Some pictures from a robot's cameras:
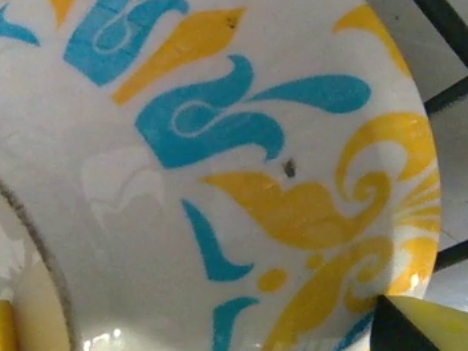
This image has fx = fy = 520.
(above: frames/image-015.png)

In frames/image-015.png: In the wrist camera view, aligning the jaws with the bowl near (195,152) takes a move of 0.00 metres to the left and 0.04 metres up.
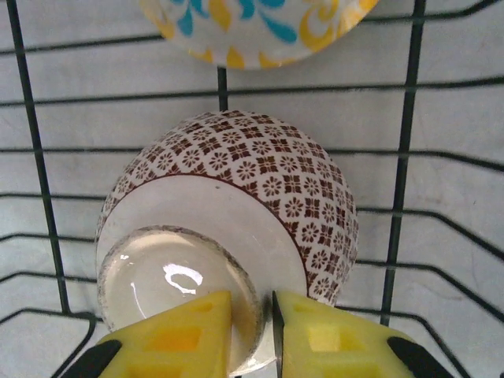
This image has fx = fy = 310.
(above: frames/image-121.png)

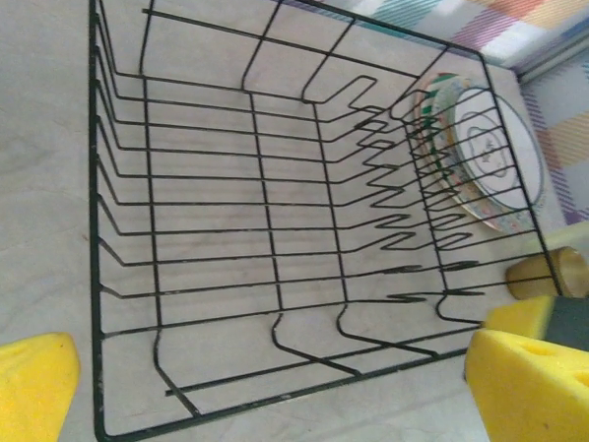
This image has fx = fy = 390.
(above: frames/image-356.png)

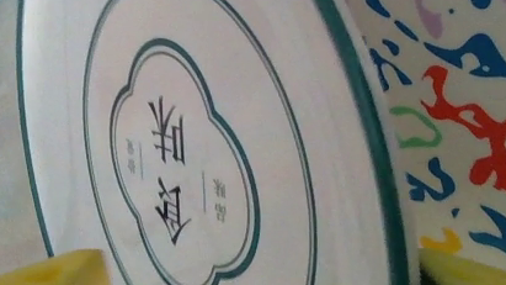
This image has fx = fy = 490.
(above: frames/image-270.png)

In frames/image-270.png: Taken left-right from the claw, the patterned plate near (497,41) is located 0.05 metres to the right.
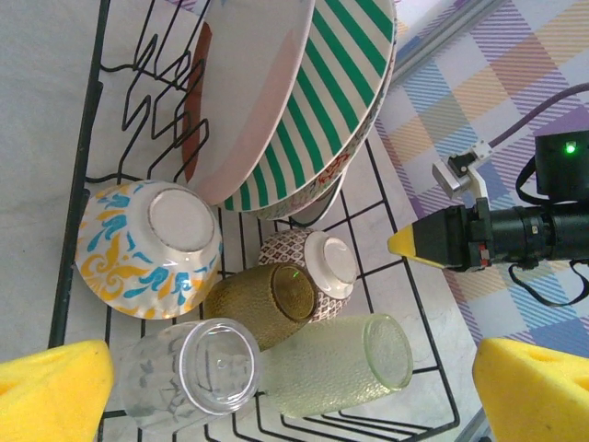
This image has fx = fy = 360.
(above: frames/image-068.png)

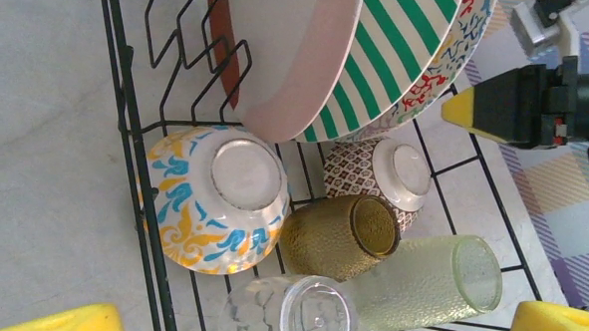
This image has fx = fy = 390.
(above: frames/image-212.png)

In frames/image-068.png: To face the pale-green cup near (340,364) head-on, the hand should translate 0.04 metres to the right and 0.14 metres down.
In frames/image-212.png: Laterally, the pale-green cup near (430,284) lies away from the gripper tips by 0.09 metres to the right.
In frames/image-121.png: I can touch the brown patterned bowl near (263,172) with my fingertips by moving 0.00 metres to the right, 0.03 metres up and 0.02 metres forward.
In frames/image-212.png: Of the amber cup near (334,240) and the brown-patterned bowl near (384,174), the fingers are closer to the amber cup.
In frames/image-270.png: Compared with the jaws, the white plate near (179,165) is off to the left.
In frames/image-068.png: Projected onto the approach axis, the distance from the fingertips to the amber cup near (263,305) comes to 0.15 metres.
